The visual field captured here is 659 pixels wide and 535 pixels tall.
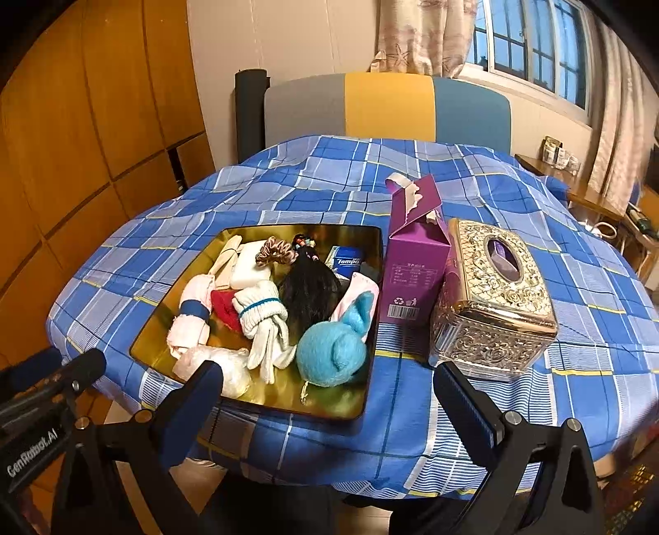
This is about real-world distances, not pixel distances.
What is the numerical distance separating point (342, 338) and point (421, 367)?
0.109 metres

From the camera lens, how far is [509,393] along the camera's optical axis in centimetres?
21.0

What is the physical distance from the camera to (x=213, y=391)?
0.090 m

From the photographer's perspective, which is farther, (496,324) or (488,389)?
(488,389)

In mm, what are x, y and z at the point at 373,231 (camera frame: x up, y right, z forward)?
(85, 68, 368)

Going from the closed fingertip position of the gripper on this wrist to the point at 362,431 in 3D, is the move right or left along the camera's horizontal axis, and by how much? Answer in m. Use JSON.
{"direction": "right", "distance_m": 0.032}

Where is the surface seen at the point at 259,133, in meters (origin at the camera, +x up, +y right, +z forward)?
(0.779, -0.341, 1.070)

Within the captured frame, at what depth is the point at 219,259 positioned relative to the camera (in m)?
0.394

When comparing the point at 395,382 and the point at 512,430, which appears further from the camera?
the point at 395,382

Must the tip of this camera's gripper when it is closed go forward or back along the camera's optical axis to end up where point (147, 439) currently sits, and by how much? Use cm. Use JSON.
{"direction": "back", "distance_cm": 8.0}

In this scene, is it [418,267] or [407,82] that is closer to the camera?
[418,267]

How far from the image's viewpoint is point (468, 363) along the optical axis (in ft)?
0.705

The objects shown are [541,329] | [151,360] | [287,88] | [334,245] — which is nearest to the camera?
[541,329]

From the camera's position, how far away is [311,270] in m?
0.294

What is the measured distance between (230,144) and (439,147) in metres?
1.200

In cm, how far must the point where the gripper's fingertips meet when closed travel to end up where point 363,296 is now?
10.8

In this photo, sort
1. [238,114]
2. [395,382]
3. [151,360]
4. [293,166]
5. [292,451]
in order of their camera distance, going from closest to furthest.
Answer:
[292,451], [395,382], [151,360], [293,166], [238,114]

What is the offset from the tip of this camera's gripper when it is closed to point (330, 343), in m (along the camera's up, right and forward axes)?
(-0.009, 0.001, 0.077)

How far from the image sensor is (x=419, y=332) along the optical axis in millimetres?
283

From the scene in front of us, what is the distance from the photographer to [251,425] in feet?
0.736

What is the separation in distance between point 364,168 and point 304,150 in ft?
0.804

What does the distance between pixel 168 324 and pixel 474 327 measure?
368 millimetres

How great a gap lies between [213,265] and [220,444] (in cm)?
29.0

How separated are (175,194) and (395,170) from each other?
1.106 metres

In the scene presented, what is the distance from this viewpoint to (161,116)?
84.3cm

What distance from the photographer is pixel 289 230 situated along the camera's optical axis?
0.406 metres

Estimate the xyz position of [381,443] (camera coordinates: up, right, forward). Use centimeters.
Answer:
(-14.2, 4.9, 19.6)
